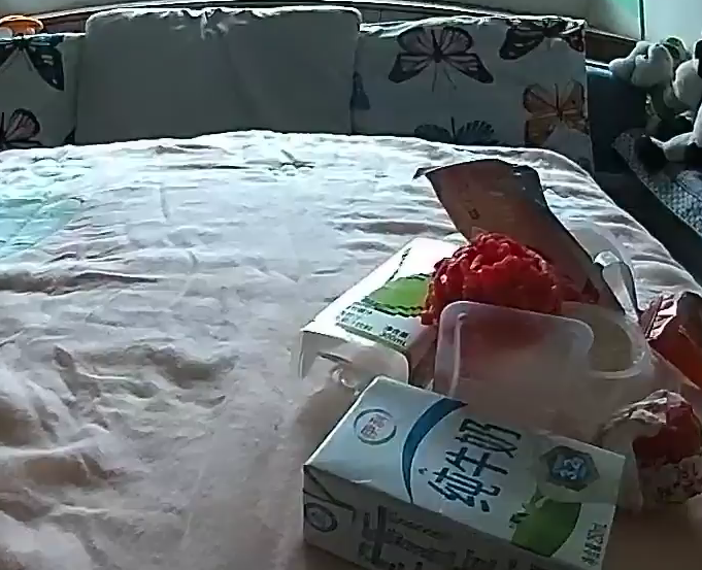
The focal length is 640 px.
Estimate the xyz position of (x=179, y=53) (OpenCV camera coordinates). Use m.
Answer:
(-0.344, -0.502, 1.248)

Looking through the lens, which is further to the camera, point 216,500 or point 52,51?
point 52,51

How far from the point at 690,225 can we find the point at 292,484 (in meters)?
1.279

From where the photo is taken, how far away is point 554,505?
0.650ft

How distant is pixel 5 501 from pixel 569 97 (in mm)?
1427

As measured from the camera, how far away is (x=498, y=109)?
4.374 ft

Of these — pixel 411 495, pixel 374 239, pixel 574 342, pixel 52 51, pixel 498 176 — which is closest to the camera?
pixel 411 495

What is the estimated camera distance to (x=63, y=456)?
0.842ft

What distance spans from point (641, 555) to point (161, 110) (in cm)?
124.6

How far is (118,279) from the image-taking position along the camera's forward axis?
40.7 cm

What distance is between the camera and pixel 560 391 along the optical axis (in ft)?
0.769

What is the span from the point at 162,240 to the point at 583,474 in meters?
0.354

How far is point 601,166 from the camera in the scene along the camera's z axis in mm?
1509

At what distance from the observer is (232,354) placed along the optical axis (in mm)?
335

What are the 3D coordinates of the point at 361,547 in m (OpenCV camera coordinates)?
(0.005, 0.094, 0.214)

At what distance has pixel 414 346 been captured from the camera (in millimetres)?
281

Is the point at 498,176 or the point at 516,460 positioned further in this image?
the point at 498,176

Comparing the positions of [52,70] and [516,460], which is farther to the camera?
[52,70]

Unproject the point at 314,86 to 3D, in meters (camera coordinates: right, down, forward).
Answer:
(-0.068, -0.421, 1.291)

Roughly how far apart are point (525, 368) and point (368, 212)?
0.311 metres

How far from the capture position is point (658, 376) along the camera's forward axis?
299 mm

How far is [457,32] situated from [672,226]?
64.1cm

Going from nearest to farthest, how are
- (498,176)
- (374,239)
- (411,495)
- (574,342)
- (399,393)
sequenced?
(411,495) → (574,342) → (399,393) → (498,176) → (374,239)
